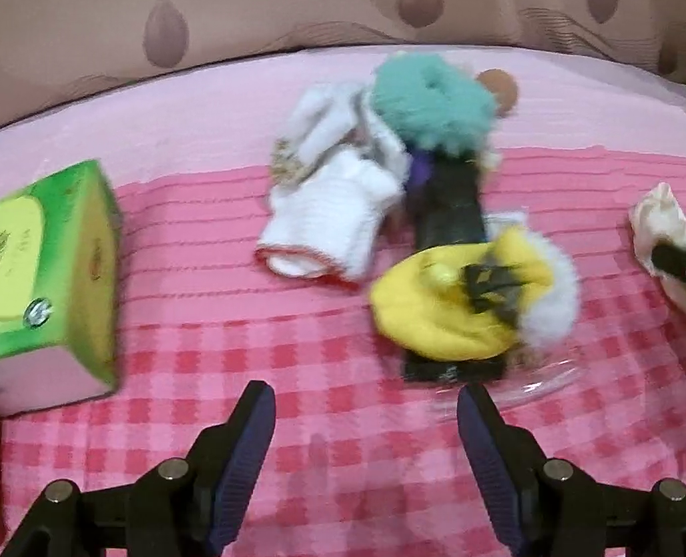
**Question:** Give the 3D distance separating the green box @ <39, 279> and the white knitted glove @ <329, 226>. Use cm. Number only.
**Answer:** 15.2

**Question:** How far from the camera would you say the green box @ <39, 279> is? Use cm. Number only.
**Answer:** 15.7

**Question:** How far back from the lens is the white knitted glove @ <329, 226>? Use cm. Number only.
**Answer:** 21.2

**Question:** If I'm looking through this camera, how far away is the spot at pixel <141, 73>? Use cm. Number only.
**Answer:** 38.9

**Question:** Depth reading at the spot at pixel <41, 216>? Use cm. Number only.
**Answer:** 18.2

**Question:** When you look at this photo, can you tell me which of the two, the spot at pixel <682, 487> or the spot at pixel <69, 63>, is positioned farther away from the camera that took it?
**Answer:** spot at pixel <69, 63>

